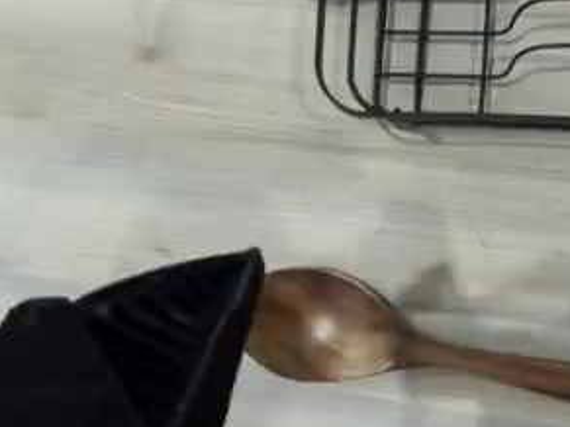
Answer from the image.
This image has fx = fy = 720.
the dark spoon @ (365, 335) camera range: 417 millimetres
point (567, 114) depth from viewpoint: 415 millimetres
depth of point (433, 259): 430 millimetres
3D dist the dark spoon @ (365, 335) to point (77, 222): 206 millimetres
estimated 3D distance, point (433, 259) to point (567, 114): 121 millimetres
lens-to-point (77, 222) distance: 496 millimetres
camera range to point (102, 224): 491 millimetres
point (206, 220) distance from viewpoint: 472 millimetres
